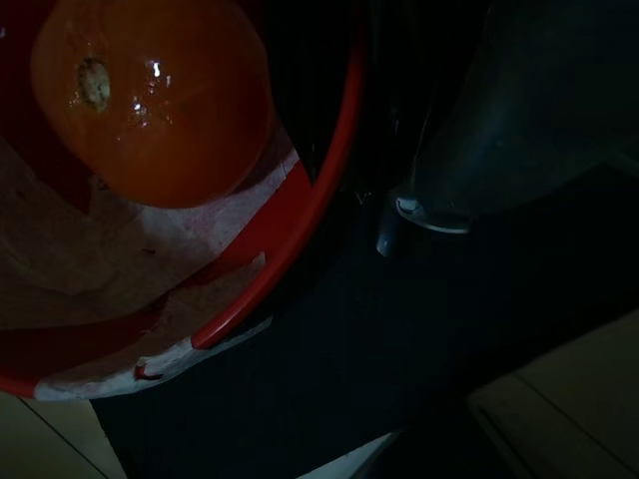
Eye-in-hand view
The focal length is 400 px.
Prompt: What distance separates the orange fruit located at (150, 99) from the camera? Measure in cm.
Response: 9.6

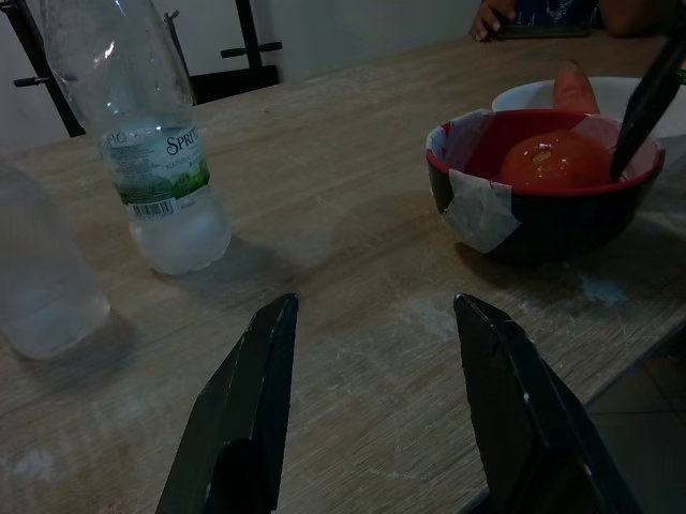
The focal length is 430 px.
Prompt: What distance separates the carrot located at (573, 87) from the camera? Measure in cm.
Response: 33.9

